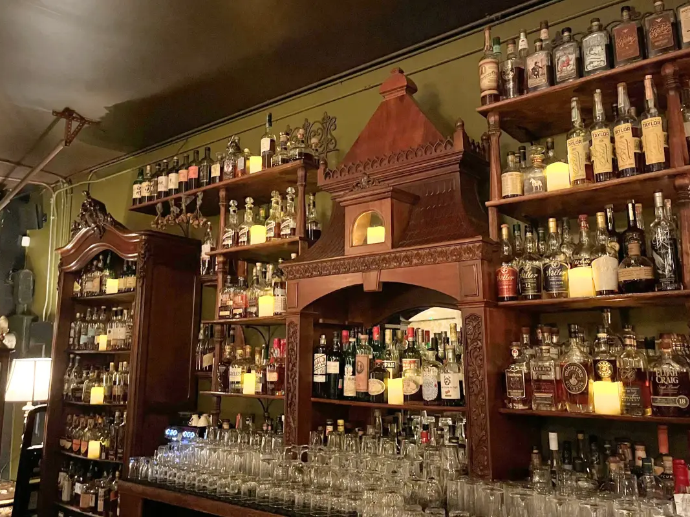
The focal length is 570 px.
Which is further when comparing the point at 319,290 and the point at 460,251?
the point at 319,290

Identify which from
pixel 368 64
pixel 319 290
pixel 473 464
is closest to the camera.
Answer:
pixel 473 464

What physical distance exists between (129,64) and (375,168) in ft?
5.43

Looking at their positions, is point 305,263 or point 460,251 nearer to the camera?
point 460,251

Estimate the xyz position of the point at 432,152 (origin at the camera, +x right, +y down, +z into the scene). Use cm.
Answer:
(38, -47, 254)

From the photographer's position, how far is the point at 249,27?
9.62ft

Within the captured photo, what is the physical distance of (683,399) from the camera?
186 centimetres

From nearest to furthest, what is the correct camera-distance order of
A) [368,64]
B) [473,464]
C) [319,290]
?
[473,464] < [319,290] < [368,64]

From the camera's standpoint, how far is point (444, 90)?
117 inches

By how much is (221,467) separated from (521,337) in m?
1.48

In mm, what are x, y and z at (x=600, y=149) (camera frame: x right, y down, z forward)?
(934, -399, 2121)

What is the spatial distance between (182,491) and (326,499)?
792mm

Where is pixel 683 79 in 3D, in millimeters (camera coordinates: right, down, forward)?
(1198, -636, 2060)

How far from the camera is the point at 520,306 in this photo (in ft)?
7.46

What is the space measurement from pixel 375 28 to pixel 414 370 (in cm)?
174

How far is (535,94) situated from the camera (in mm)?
2234

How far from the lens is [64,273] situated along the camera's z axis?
4.28 m

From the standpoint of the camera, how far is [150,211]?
4.06 m

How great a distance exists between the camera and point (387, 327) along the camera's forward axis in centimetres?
295

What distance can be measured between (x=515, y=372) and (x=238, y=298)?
5.46 feet

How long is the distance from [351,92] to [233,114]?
100 cm

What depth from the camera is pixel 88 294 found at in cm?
418

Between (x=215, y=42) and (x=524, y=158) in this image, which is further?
(x=215, y=42)
